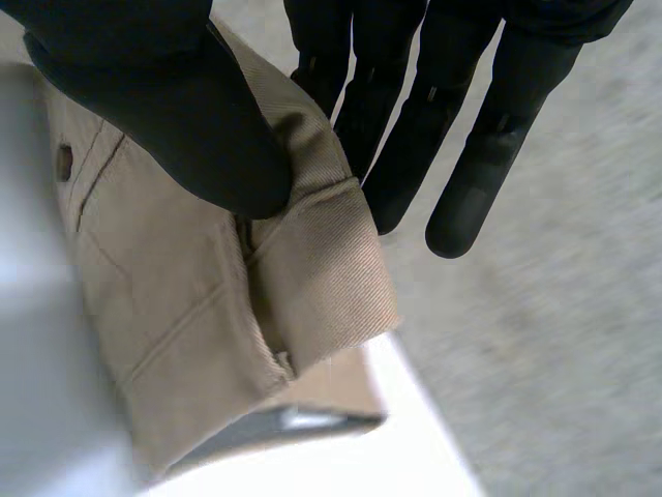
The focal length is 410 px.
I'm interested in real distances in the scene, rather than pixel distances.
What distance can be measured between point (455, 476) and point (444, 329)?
18.1 centimetres

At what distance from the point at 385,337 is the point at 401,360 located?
41 millimetres

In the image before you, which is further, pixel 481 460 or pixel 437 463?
pixel 481 460

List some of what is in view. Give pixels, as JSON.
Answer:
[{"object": "button", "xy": [65, 162]}]

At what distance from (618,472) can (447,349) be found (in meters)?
0.244

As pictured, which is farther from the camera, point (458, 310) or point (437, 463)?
point (458, 310)

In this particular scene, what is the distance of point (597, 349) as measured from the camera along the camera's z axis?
1.637 feet

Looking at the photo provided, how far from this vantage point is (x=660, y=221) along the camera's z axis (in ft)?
1.549

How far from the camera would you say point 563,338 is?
0.512 metres

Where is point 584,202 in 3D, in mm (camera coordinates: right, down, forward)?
(317, -53, 498)

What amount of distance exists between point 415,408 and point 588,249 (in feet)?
0.956

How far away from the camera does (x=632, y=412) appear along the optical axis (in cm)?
48.9

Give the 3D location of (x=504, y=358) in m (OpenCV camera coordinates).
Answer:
(0.234, 0.150, 0.537)

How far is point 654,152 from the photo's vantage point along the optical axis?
47.2 centimetres

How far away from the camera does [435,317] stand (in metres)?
0.565

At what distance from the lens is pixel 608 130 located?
0.487m

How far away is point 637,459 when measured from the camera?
0.489 meters
